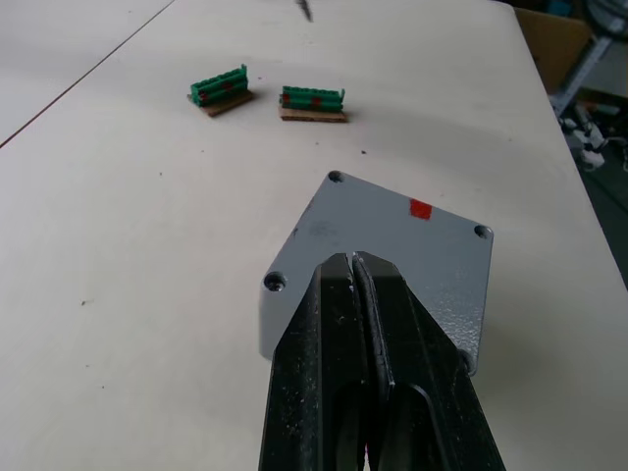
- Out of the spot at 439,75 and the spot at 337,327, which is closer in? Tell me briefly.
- Should be the spot at 337,327.
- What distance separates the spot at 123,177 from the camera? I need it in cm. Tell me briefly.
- Maybe 22.8 centimeters.
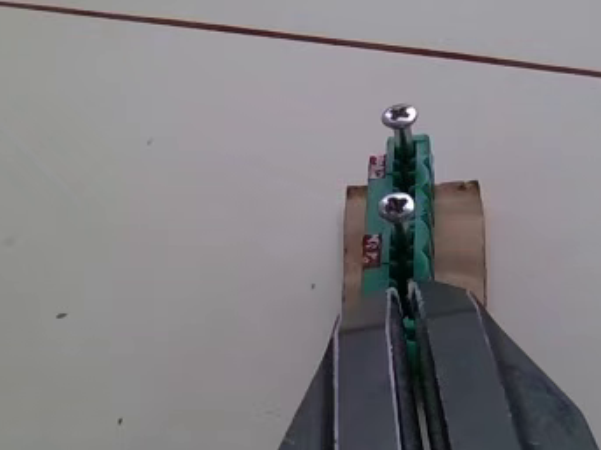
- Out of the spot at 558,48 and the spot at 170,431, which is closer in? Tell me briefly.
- Should be the spot at 170,431.
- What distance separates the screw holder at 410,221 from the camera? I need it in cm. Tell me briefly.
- Maybe 11.0 centimeters.
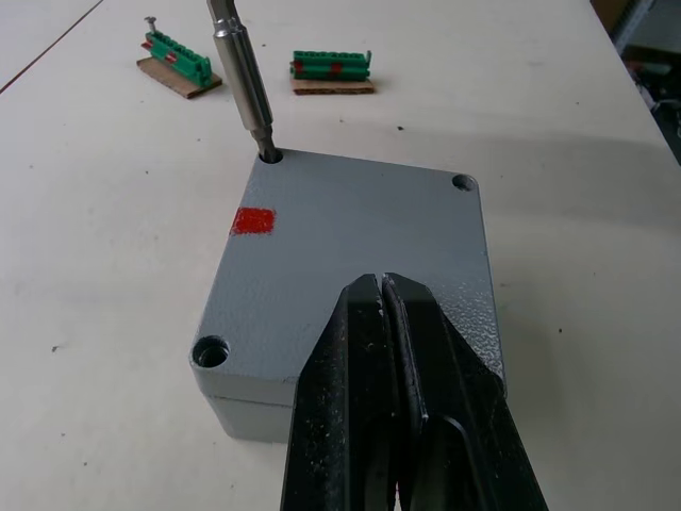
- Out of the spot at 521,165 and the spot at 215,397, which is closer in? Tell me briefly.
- Should be the spot at 215,397.
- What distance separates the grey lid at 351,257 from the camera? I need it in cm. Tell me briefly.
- Maybe 11.0 centimeters.
